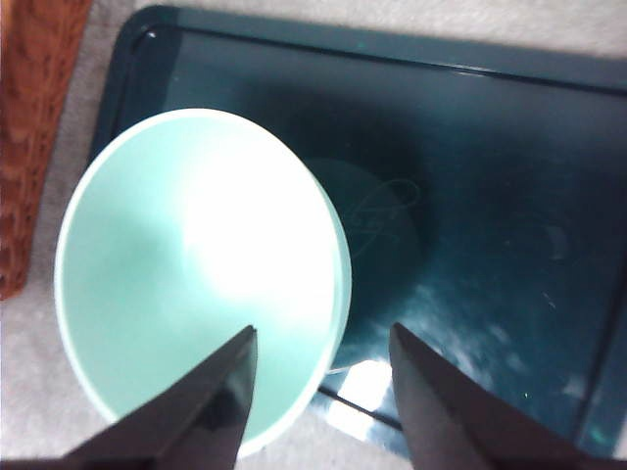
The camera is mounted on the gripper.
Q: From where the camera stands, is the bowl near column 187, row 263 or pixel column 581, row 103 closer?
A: pixel column 581, row 103
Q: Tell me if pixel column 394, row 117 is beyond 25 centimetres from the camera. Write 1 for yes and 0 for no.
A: 0
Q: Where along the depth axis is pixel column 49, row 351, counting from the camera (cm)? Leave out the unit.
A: 25.9
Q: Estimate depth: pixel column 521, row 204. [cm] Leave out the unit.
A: 16.3
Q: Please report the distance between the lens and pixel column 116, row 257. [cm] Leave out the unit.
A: 18.7
